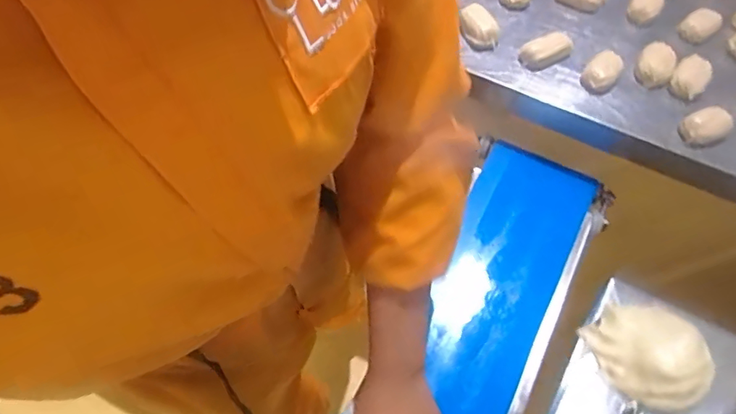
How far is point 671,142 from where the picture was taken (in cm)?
61.1

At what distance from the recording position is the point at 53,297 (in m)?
0.20

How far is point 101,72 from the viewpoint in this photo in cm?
17.6

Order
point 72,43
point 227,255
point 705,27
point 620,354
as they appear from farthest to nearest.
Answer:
point 705,27, point 620,354, point 227,255, point 72,43

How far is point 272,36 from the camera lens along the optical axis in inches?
8.20

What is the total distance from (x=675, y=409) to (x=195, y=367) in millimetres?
391

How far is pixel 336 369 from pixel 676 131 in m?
1.03

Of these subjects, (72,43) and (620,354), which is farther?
(620,354)

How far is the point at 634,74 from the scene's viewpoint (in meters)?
0.68

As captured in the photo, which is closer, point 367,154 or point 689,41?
point 367,154

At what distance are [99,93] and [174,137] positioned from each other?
1.12 inches

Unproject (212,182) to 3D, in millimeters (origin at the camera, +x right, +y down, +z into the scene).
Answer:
(-63, -9, 213)

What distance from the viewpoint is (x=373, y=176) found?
384mm

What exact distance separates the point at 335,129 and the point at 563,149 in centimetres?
58.1

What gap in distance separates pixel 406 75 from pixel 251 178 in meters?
0.16

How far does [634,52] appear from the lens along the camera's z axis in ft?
2.27

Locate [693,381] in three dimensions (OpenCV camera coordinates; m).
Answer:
(0.242, 0.129, 0.349)

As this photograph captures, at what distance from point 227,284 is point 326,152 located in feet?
0.27

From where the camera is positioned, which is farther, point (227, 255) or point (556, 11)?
point (556, 11)

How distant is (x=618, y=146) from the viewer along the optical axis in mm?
631

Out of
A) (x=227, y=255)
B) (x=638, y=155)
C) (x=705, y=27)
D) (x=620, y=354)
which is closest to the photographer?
(x=227, y=255)

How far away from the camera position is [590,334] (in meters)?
0.38

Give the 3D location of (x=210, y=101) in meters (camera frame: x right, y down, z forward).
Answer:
(-0.060, -0.040, 0.202)
